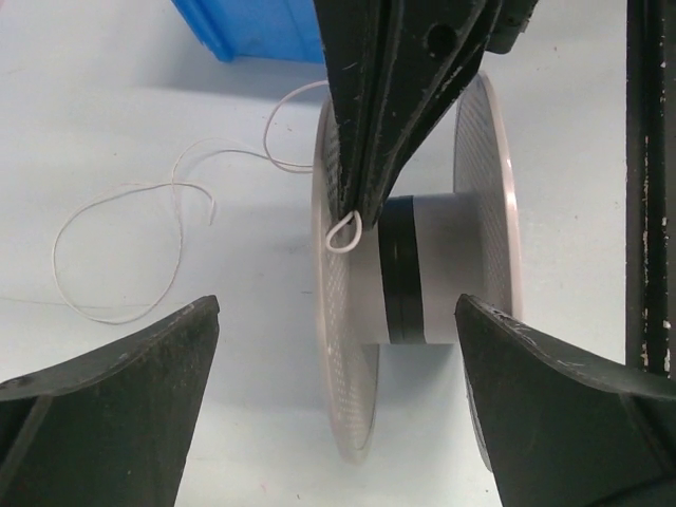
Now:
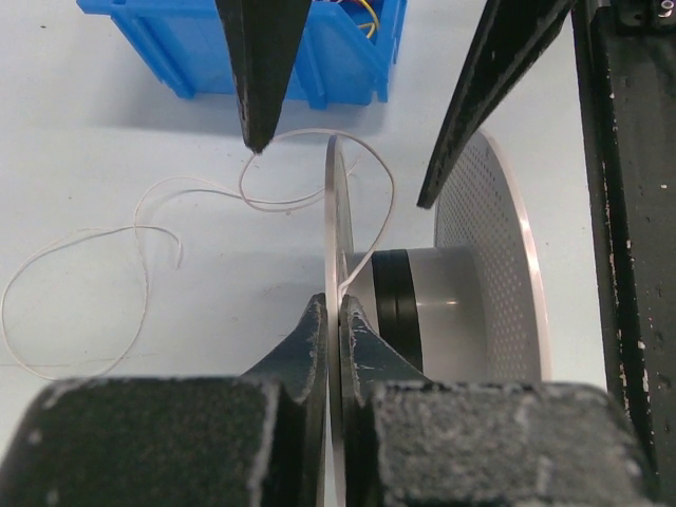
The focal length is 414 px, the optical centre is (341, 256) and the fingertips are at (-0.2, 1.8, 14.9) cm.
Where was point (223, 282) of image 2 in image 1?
[251, 238]
